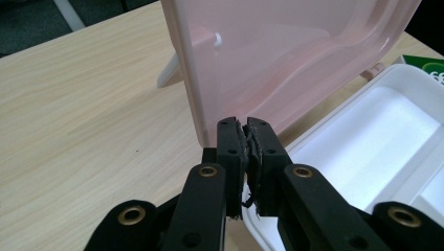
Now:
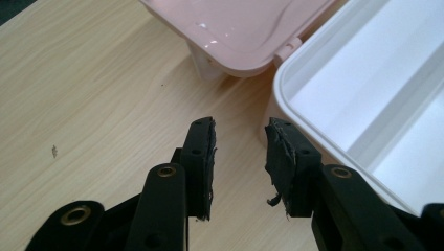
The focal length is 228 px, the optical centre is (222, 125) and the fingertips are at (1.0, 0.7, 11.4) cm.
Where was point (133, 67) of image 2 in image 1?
[112, 127]
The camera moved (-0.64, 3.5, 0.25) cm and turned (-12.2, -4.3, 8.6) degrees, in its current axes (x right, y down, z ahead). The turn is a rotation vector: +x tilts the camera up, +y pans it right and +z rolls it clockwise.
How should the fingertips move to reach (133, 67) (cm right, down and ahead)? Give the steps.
Match in image 1: (112, 127)
Lens distortion: small
Without the rotation = (112, 127) rotated by (12.2, 4.3, -8.6) degrees = (129, 94)
Shift in y = 94 - 67 = 27 px
Pixels from centre = 94 - 125 = -31 px
Depth = (focal length · move down - pixels from centre · move ahead) / shift = (228 · 3.5 - (-31) · 0.25) / 27 = (798 - (-7.75)) / 27 = 805.75 / 27 = 29.8 cm
Right of the camera = (x - centre x) · depth / focal length = (133 - 222) · 29.8 / 228 = -11.6 cm
Down from the camera = (y - centre y) · depth / focal length = (67 - 125) · 29.8 / 228 = -7.6 cm
From the fingertips = (right, down, depth) - fingertips = (-11.6, -7.6, 29.8) - (1.0, 0.7, 11.4) = (-12.6, -8.3, 18.4) cm
If I closed now, would that point be between the fingertips? no
